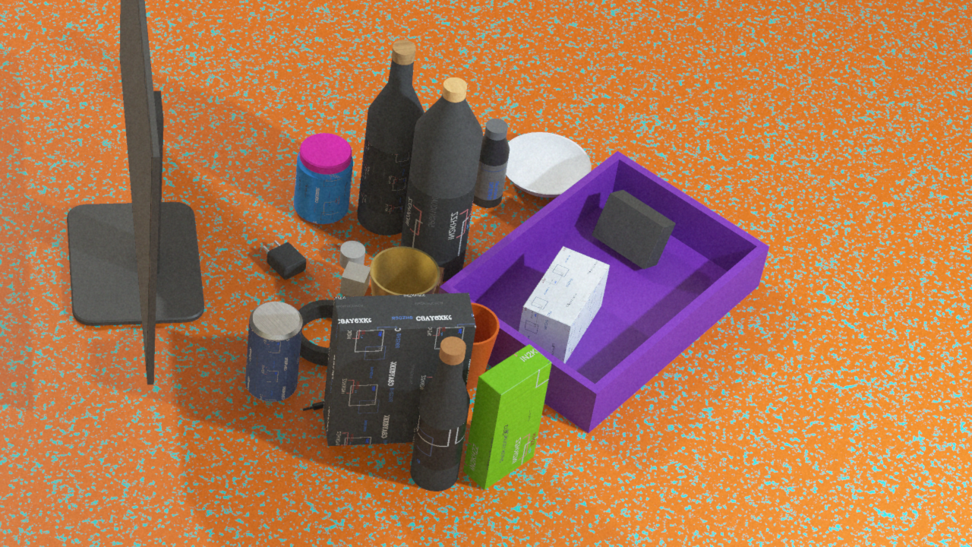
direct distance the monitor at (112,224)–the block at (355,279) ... 1 foot
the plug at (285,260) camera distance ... 11 feet
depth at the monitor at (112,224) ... 11 feet
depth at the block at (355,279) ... 11 feet
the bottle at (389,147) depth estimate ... 11 feet
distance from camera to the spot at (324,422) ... 10 feet
